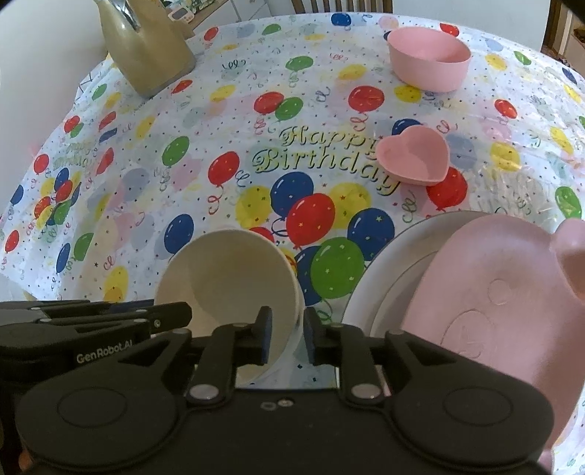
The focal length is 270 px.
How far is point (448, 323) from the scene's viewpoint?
16.7 centimetres

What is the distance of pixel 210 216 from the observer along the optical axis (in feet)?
0.92

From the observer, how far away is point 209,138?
33.6 centimetres

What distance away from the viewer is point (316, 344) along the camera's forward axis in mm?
91

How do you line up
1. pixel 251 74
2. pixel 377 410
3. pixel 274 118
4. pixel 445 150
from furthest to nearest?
pixel 251 74 > pixel 274 118 > pixel 445 150 > pixel 377 410

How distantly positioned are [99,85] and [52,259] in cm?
44.8

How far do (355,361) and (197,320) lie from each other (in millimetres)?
143

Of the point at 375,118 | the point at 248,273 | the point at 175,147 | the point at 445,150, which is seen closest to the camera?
the point at 248,273

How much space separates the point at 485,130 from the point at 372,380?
325 millimetres

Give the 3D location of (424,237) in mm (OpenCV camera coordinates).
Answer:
(98, -1, 187)

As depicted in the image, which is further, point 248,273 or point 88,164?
point 88,164

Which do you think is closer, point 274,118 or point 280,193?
point 280,193

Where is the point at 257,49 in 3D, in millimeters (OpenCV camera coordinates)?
(-63, -350, 420)

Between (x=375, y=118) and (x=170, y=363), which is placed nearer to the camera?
(x=170, y=363)

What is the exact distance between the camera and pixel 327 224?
0.25 m

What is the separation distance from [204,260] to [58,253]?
369mm

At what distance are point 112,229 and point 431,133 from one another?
15.65 inches

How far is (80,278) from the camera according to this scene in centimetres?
27.7

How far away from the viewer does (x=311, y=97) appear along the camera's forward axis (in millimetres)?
325

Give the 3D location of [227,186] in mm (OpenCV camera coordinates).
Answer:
(-71, -56, 292)

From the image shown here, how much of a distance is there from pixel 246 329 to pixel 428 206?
8.17 inches

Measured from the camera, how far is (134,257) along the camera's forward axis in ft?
0.95

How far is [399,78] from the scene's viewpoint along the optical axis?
1.011 feet
